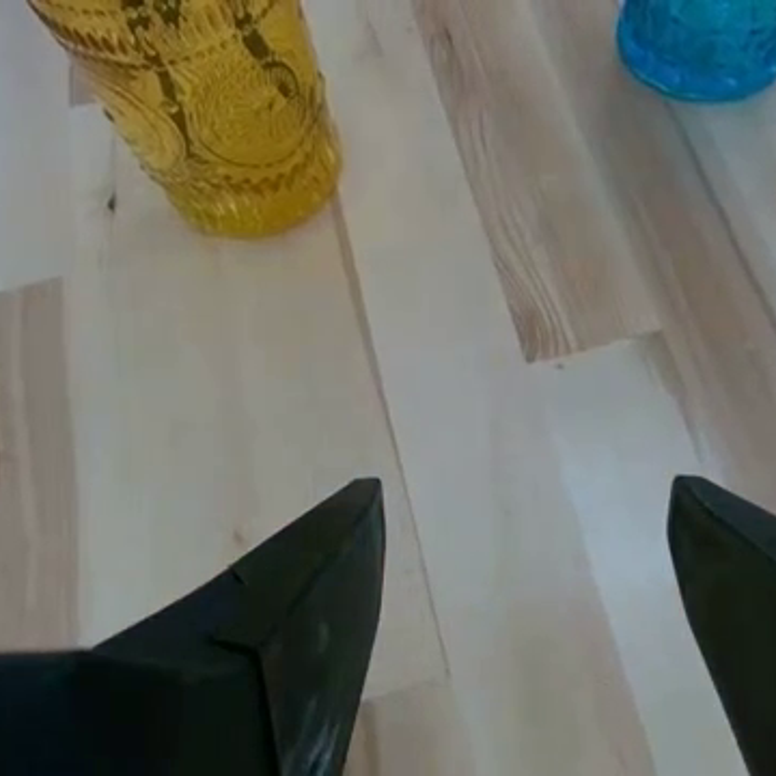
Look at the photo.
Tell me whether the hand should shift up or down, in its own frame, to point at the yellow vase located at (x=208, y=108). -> up
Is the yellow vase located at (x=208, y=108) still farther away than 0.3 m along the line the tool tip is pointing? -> No.
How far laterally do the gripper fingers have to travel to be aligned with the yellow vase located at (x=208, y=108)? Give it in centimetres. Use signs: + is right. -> -8.2
